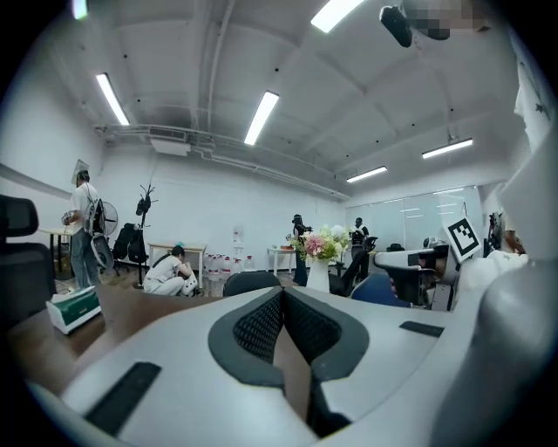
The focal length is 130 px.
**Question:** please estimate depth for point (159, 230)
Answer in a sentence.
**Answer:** From the viewpoint of this photo, point (159, 230) is 236.9 centimeters away.

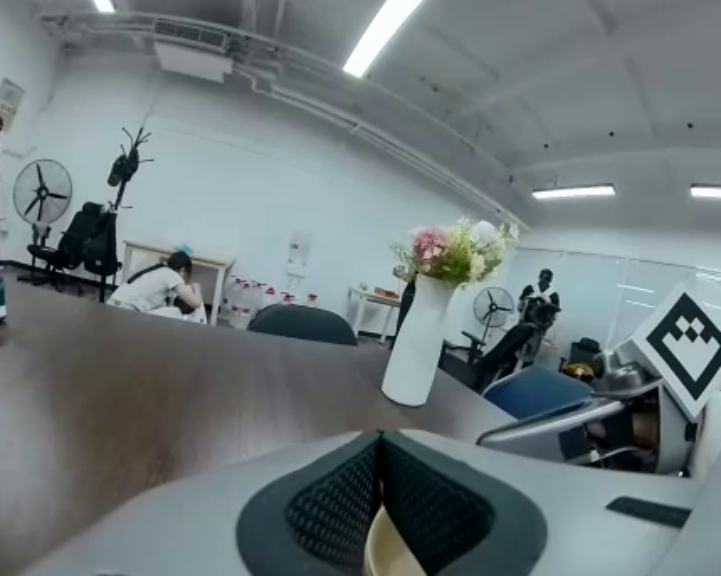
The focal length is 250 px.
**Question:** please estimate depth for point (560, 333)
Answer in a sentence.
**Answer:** From the viewpoint of this photo, point (560, 333) is 339.3 centimeters away.

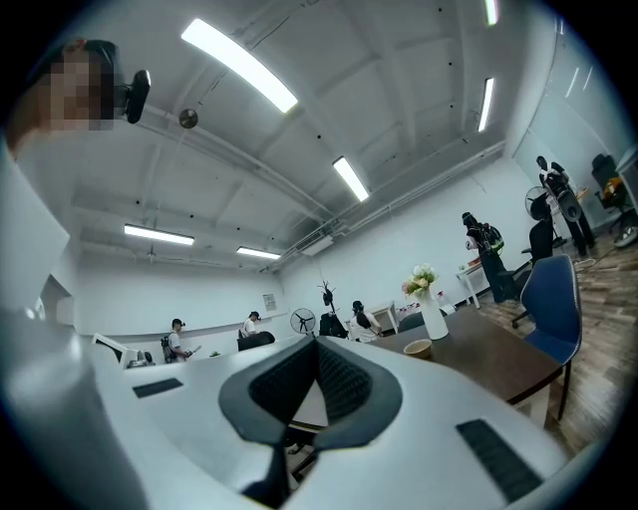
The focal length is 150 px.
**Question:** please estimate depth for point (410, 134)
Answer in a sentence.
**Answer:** From the viewpoint of this photo, point (410, 134) is 236.4 centimeters away.

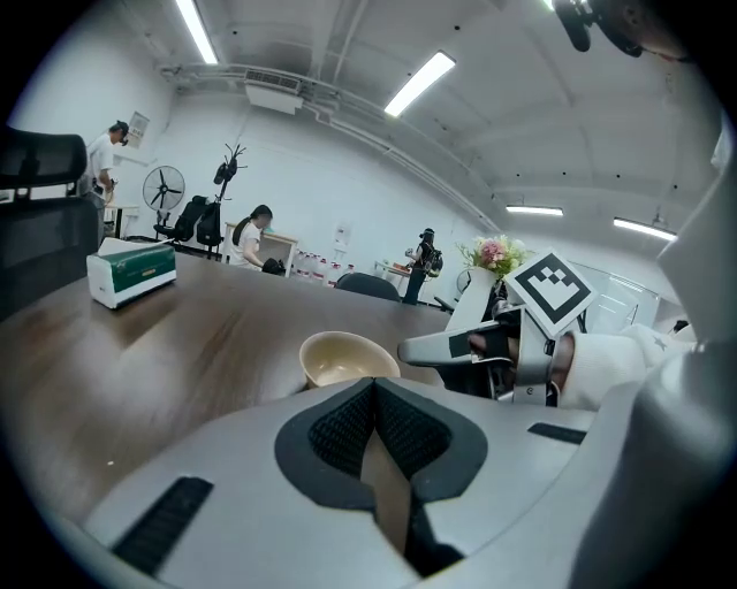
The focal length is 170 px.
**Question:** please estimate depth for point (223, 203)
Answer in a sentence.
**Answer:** From the viewpoint of this photo, point (223, 203) is 223.7 centimeters away.

